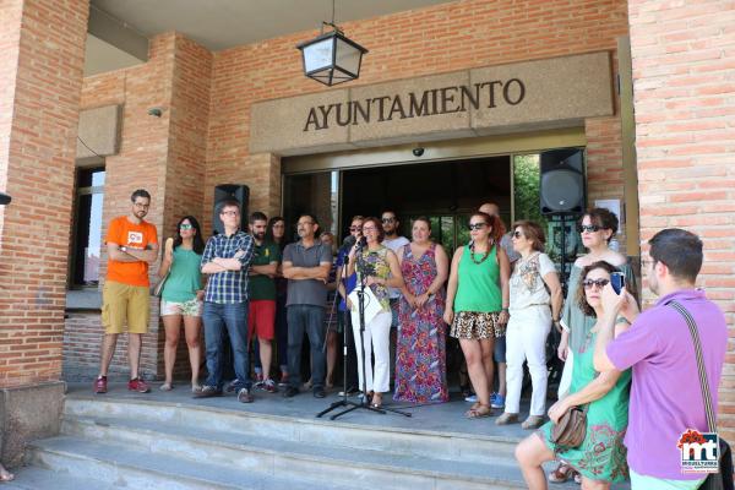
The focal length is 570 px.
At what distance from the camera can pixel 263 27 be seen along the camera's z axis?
7391 mm

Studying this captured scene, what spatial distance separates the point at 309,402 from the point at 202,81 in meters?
4.98

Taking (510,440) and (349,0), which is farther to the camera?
(349,0)

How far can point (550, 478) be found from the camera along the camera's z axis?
11.1 ft

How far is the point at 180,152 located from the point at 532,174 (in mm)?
4477

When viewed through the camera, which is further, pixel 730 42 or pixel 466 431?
pixel 466 431

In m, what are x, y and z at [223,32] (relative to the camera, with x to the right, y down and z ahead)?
(-1.89, -2.80, 7.48)

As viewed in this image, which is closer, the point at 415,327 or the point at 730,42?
the point at 730,42

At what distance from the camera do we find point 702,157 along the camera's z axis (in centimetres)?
323

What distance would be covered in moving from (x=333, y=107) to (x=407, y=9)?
1471 mm

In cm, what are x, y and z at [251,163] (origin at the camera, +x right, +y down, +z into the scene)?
(-155, -109, 764)

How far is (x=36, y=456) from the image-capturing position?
4.79 meters

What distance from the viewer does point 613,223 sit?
3740 millimetres

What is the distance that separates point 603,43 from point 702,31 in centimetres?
285

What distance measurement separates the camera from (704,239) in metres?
3.19

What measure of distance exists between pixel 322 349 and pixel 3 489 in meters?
2.69

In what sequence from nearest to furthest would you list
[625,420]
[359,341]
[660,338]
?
[660,338] < [625,420] < [359,341]

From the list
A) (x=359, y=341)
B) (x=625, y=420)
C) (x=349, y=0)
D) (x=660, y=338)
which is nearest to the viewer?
(x=660, y=338)

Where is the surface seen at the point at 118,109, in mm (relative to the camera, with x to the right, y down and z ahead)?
(-3418, -1856, 7801)

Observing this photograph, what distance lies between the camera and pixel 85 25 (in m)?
5.84

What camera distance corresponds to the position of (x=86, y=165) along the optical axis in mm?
8523

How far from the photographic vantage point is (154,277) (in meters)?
7.11

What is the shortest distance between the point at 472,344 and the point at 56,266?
3940 mm
